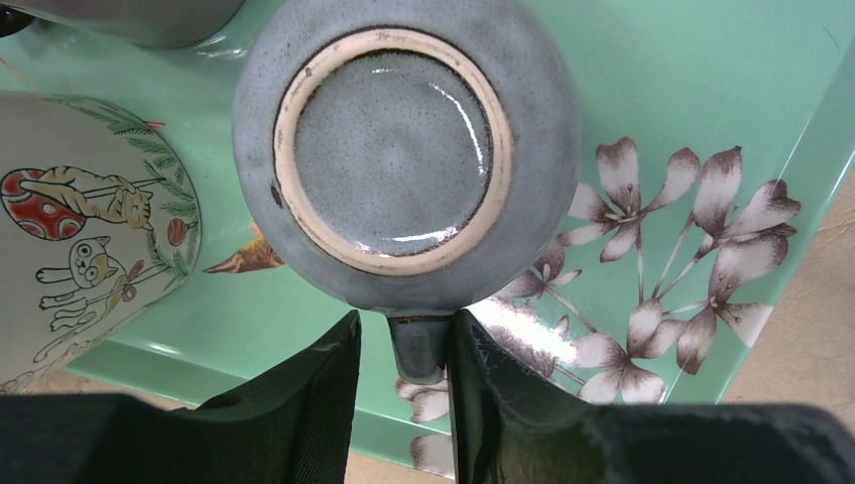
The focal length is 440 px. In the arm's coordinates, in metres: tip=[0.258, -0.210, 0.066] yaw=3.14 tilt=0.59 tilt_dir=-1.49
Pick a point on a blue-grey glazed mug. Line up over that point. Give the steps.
Blue-grey glazed mug: at (407, 136)
Where the gripper would land: (411, 319)
Offset right in the picture ≈ 0.003 m
Offset up in the picture ≈ 0.060 m
Picture right, in the arm's axes = (cos(yaw), sin(yaw)) = (cos(3.14), sin(3.14)) = (-1.000, 0.002)
Picture up, in the arm's axes = (-sin(yaw), cos(yaw)) = (-0.002, -1.000)
Move = offset right * picture right + offset up * picture up = 0.003 * (-1.000, 0.002) + 0.060 * (-0.002, -1.000) = (-0.003, -0.060) m
Target = tip + move = (0.258, -0.210) + (-0.003, -0.060) = (0.255, -0.270) m
Length of the move = sqrt((-0.003)^2 + (-0.060)^2) = 0.060 m
Lined up before moving (within 0.02 m)? 0.060 >= 0.02, so no
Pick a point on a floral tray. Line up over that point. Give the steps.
Floral tray: at (714, 80)
Where the gripper would land: (411, 319)
Offset right in the picture ≈ 0.113 m
Offset up in the picture ≈ 0.083 m
Picture right, in the arm's axes = (cos(yaw), sin(yaw)) = (cos(3.14), sin(3.14)) = (-1.000, 0.002)
Picture up, in the arm's axes = (-sin(yaw), cos(yaw)) = (-0.002, -1.000)
Move = offset right * picture right + offset up * picture up = 0.113 * (-1.000, 0.002) + 0.083 * (-0.002, -1.000) = (-0.113, -0.083) m
Target = tip + move = (0.258, -0.210) + (-0.113, -0.083) = (0.145, -0.293) m
Length of the move = sqrt((-0.113)^2 + (-0.083)^2) = 0.140 m
Lined up before moving (within 0.02 m)? 0.140 >= 0.02, so no
